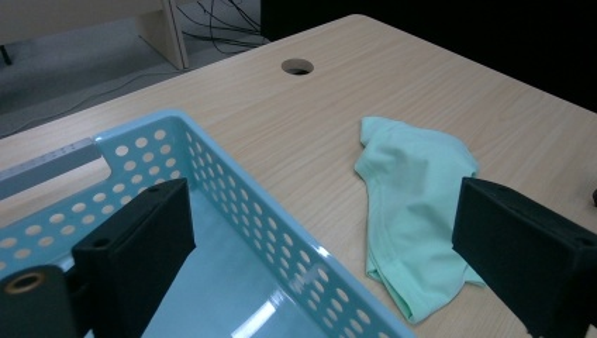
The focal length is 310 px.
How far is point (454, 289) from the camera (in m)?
0.235
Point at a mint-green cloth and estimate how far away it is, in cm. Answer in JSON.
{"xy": [414, 190], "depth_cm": 24.9}
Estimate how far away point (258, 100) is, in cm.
40.0
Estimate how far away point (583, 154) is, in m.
0.367
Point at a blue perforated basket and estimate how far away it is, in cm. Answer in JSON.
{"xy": [233, 190], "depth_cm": 22.5}
